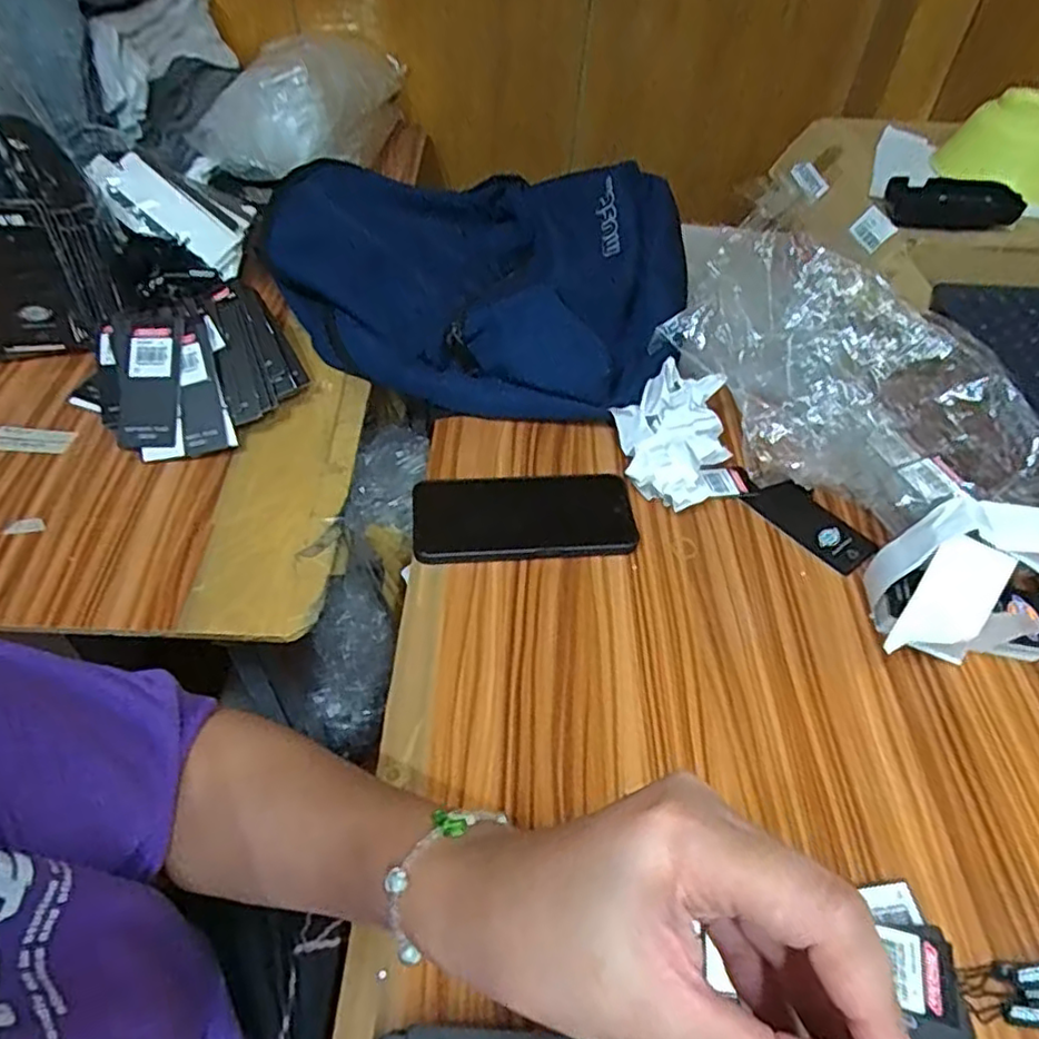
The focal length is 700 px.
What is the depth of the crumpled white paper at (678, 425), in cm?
59.5
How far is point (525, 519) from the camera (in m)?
0.548
